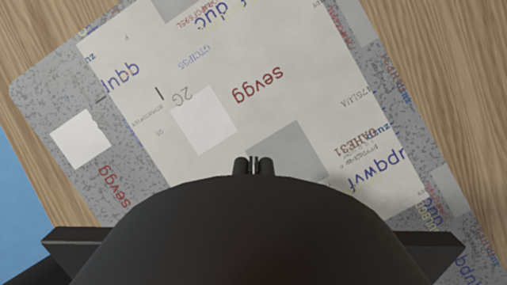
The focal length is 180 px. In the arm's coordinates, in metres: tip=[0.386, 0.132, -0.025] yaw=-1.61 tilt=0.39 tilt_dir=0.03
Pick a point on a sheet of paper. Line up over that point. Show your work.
Sheet of paper: at (251, 95)
Where the gripper would land: (255, 149)
Offset right in the image ~ -0.005 m
Offset up in the image ~ 0.052 m
Image right, in the arm's axes = (cos(yaw), sin(yaw)) = (cos(-1.61), sin(-1.61)) = (-0.039, -0.999)
Image up, in the arm's axes = (-sin(yaw), cos(yaw)) = (0.999, -0.039)
Move = offset right * image right + offset up * image up = -0.005 * (-0.039, -0.999) + 0.052 * (0.999, -0.039) = (0.052, 0.003) m
Goal = tip + move = (0.386, 0.132) + (0.052, 0.003) = (0.438, 0.135) m
Distance to move = sqrt(0.052**2 + 0.003**2) = 0.052 m
Lined up before moving (within 0.02 m)? 0.052 >= 0.02, so no
